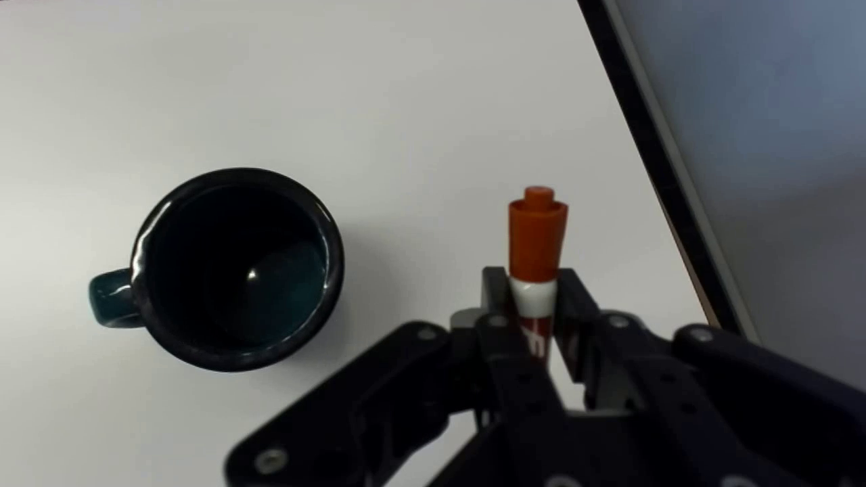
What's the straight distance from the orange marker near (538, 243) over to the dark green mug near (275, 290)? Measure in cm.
23.4 cm

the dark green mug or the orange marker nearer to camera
the orange marker

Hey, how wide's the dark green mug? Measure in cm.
10.2 cm

